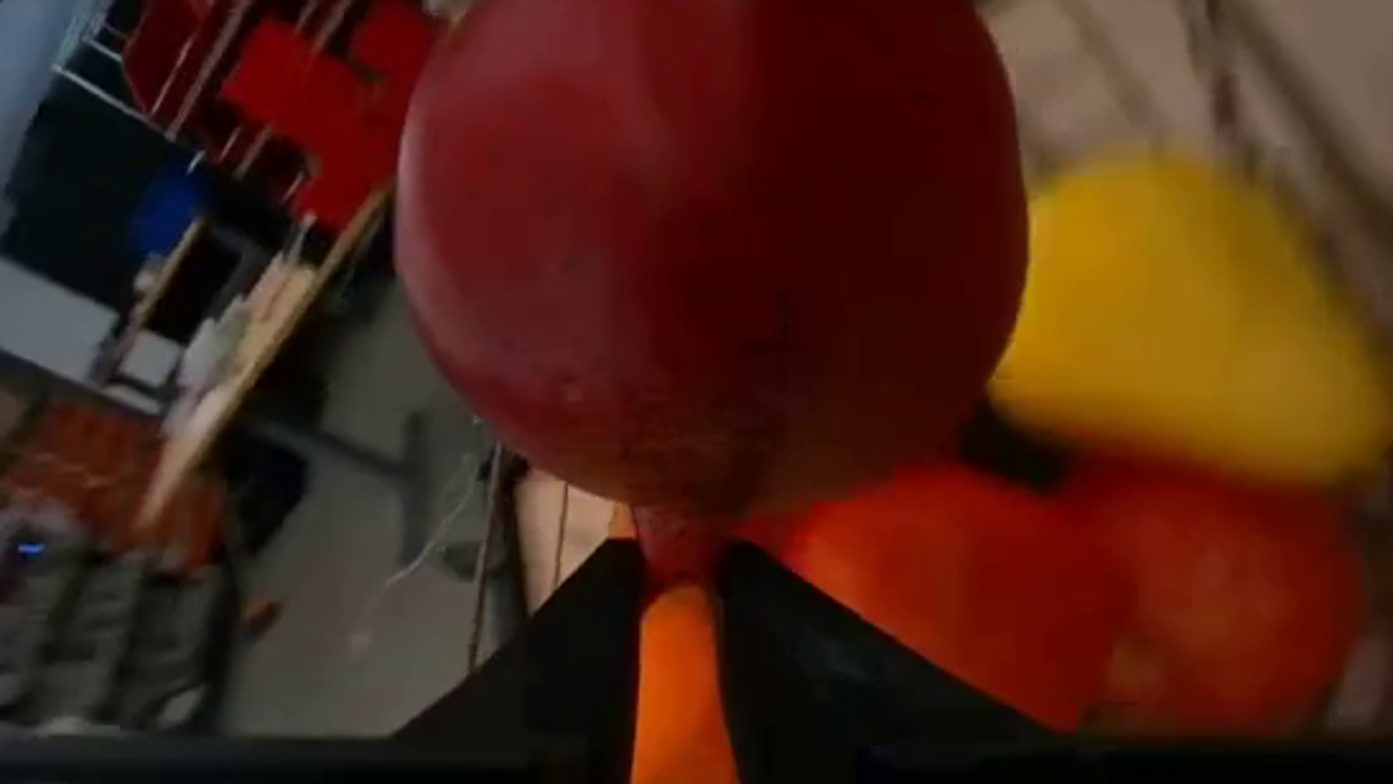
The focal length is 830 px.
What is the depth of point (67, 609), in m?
3.524
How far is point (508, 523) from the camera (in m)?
0.599
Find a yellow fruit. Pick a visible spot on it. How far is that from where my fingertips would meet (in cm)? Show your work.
Where the fingertips would meet: at (690, 582), depth: about 11.0 cm
Yellow fruit: at (1187, 355), depth: about 17.0 cm
Ahead = object depth - fingertip depth = 17.0 - 11.0 = 6.0 cm
Right of the fingertips: about 11.0 cm
Down from the fingertips: about -3.6 cm
Straight-line distance = sqrt(ahead^2 + right^2 + down^2) = sqrt(6.0^2 + 11.0^2 + (-3.6)^2) = 13.0 cm
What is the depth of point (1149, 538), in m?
0.191
